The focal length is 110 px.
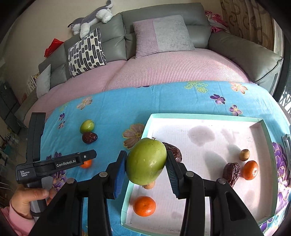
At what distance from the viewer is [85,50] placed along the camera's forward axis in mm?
676

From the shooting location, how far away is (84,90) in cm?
54.6

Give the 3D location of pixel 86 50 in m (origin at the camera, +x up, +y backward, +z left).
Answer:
(0.616, -0.678, 0.484)

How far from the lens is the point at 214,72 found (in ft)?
1.20

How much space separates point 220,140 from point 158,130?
14.0 cm

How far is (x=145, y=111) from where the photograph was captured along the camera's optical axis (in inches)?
11.87

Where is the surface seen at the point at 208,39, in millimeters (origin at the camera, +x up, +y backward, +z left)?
(697, -593, -512)

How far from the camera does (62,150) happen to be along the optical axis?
0.28 meters

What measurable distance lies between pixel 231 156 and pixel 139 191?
18.9cm

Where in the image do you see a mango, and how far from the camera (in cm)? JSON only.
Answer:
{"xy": [146, 162], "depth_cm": 9.6}

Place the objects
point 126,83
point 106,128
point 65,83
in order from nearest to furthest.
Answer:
point 106,128 < point 126,83 < point 65,83

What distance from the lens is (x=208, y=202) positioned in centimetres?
13.0

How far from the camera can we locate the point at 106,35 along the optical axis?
738mm

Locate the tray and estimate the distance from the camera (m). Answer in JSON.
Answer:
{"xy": [205, 116], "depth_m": 0.210}

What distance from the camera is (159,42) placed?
56.6 centimetres

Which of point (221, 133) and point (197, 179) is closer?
point (197, 179)

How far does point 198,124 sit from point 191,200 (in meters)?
0.20

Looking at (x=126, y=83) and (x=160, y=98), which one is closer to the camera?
(x=160, y=98)

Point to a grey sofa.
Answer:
(169,10)

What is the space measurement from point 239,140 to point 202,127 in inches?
3.77
